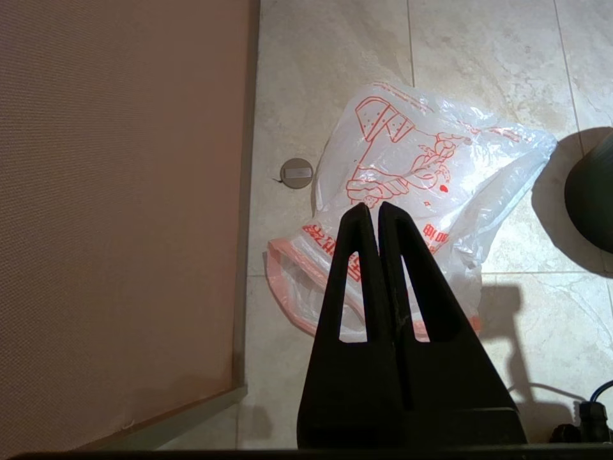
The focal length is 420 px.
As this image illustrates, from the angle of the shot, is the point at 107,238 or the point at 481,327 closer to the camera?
the point at 107,238

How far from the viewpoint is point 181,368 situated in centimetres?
44.3

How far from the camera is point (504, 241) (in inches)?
27.06

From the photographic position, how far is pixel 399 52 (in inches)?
31.99

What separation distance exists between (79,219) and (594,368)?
73.0cm

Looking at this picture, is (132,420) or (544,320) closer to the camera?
(132,420)

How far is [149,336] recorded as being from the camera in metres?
0.385

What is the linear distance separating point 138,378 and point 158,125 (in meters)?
0.231

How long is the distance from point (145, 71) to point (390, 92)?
1.392 feet

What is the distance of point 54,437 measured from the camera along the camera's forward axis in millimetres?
274

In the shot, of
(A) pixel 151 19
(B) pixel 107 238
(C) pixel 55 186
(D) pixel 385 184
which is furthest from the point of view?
(D) pixel 385 184

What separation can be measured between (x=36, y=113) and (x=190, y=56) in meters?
0.261

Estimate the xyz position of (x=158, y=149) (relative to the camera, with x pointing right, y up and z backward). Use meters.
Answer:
(-0.140, 0.077, -0.407)

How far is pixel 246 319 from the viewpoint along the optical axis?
26.12 inches

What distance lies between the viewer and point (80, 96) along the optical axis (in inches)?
11.88

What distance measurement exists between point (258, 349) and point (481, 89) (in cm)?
62.8

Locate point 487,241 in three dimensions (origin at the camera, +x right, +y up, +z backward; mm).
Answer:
(277, -18, -620)

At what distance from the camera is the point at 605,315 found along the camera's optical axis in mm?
644

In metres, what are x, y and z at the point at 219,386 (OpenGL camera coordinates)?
(-0.112, -0.201, -0.544)

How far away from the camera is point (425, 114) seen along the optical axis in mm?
700

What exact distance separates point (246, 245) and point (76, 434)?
1.354 feet

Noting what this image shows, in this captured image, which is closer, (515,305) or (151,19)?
(151,19)

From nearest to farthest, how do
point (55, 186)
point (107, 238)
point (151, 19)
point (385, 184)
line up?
point (55, 186) < point (107, 238) < point (151, 19) < point (385, 184)
